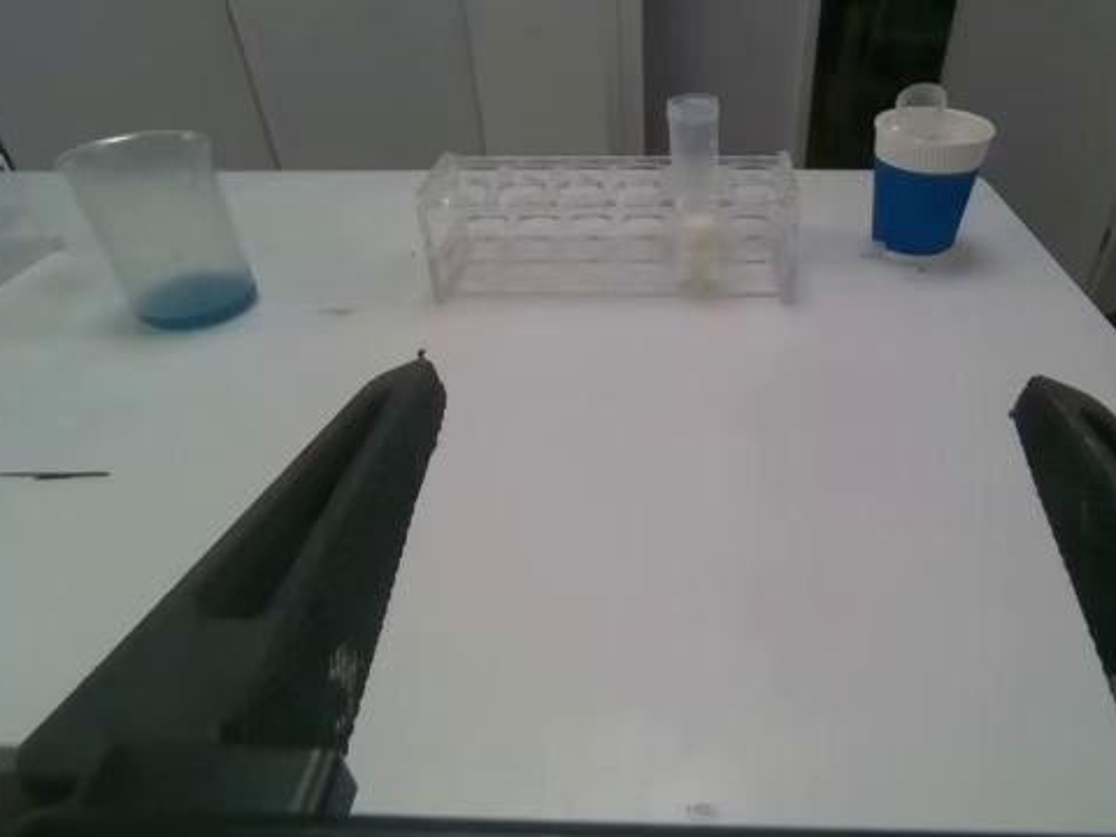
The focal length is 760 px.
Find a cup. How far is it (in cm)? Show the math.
Location: (933, 138)
Edges: (875, 155), (971, 190)
Size in the image = √((971 − 875)² + (190 − 155)²) = 102 px
Physical size ≈ 6.8 cm
Distance from the camera = focal length × physical size / size in the image = 760 × 6.8 / 102 = 50.7 cm
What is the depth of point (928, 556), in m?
0.326
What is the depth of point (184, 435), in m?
0.395
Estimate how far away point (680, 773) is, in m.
0.255
